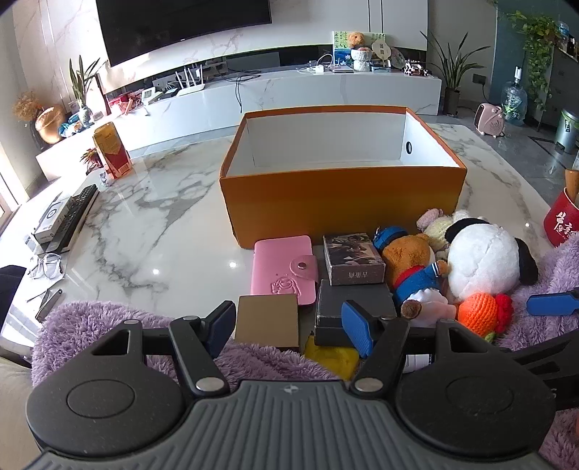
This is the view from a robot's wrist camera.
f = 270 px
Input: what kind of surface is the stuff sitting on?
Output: A pale marble-look tabletop with grey veining, with some fluffy purple fabric near the front.
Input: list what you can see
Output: An open orange-brown box, smaller pink, brown and dark grey boxes, soft toys including a panda, purple fluffy fabric, black gripper parts, potted plants, a keyboard-like item and a wall screen.
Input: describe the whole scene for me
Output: An open, empty box with orange-brown sides and a white inside stands on a marble-look table, with several smaller boxes and a pile of soft toys in front of it. Fluffy purple fabric and black gripper parts fill the near edge. Behind is a white counter with plants and odds and ends, under a dark screen on the wall.
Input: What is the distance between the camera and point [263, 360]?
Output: 20 cm
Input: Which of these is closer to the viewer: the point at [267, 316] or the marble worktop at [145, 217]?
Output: The point at [267, 316]
